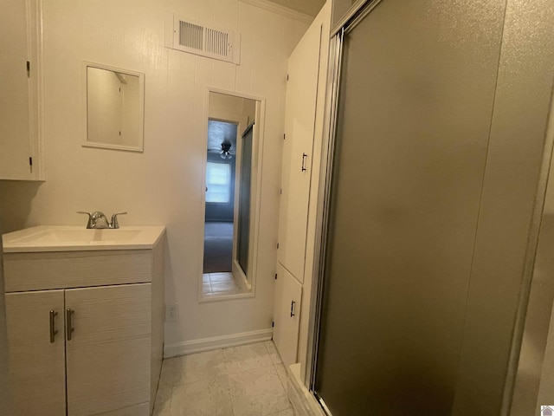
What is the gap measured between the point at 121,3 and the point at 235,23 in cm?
71

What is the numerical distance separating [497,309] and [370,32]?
1.05 meters

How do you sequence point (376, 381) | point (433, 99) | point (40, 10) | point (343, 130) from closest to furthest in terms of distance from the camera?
point (433, 99) → point (376, 381) → point (343, 130) → point (40, 10)

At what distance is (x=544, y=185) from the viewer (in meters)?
0.43

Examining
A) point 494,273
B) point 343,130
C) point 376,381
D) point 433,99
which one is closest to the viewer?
point 494,273

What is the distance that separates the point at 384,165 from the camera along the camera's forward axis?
815 mm

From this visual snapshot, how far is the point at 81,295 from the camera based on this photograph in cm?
103

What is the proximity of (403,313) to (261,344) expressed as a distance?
4.83 ft

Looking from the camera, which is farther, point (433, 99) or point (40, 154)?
point (40, 154)

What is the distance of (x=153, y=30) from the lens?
1.44 meters

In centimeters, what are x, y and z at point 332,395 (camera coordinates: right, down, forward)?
(27, 90, 104)

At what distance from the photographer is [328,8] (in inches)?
44.2

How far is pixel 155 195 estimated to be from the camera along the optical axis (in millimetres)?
1547

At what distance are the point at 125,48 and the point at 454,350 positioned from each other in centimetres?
219

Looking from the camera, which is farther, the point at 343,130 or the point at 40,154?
the point at 40,154

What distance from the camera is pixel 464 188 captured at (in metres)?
0.56

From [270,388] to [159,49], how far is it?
2366mm

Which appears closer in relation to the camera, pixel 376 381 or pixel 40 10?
pixel 376 381

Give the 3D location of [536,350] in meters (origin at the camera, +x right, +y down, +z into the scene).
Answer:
(0.52, 0.29, 0.44)

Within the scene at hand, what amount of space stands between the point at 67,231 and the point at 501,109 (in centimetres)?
202

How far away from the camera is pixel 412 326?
0.69 meters

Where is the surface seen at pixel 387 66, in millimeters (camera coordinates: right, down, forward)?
(413, -529, 814)

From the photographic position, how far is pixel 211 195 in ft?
5.58
